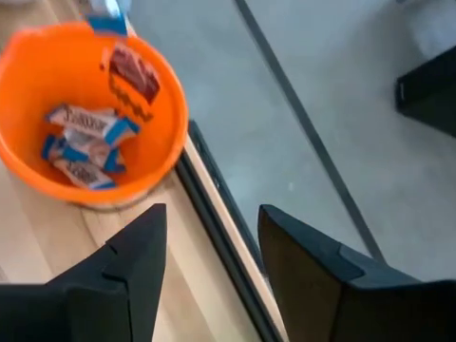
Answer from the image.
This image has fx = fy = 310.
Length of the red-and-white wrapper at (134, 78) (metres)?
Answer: Around 0.058 metres.
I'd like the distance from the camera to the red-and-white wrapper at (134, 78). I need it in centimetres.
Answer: Around 33.5 centimetres.
